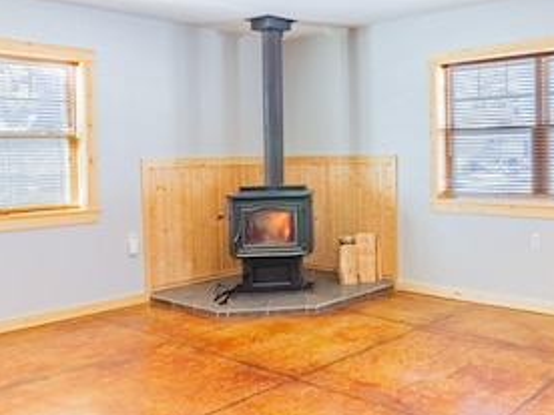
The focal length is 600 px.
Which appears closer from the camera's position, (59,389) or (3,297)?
(59,389)

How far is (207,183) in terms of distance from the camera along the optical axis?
6.05 metres

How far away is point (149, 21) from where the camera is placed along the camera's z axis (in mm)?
5591

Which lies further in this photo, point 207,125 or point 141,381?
point 207,125

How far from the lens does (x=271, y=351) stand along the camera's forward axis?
3.96 m

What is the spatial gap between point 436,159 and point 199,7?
7.69 feet

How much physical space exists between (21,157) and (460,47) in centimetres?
359

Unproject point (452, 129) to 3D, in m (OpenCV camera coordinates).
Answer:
(1.54, -0.69, 5.01)

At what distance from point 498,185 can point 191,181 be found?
2875 millimetres

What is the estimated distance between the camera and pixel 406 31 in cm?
523

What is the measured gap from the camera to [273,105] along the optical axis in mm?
5422

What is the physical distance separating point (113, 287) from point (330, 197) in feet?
6.99

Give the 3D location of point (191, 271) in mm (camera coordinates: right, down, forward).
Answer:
(-739, 591, 5962)

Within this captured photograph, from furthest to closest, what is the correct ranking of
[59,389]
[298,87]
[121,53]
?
[298,87] > [121,53] > [59,389]

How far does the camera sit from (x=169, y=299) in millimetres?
5370

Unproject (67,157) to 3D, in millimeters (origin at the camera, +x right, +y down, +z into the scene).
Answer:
(-1630, -424, 5352)

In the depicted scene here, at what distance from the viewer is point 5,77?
5.04 m

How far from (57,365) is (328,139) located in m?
3.22

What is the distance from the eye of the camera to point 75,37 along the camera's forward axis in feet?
17.0

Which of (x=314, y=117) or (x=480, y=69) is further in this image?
(x=314, y=117)

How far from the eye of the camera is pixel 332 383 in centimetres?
332

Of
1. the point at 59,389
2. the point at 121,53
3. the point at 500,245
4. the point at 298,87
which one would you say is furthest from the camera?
the point at 298,87

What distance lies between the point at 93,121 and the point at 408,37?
2.76 m
